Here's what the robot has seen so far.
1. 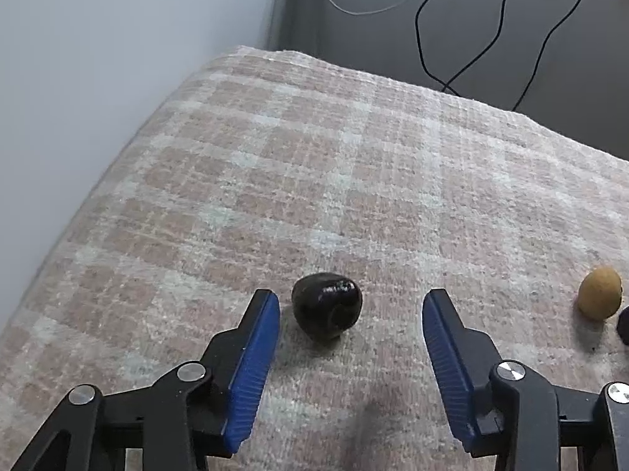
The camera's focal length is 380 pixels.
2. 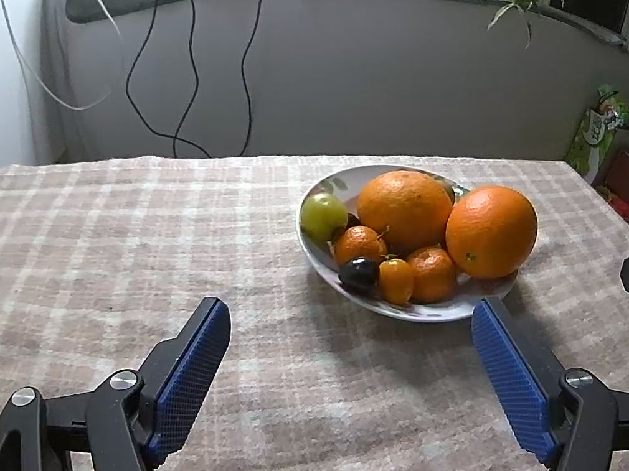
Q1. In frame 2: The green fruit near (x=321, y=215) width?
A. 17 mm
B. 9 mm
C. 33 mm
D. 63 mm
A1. C

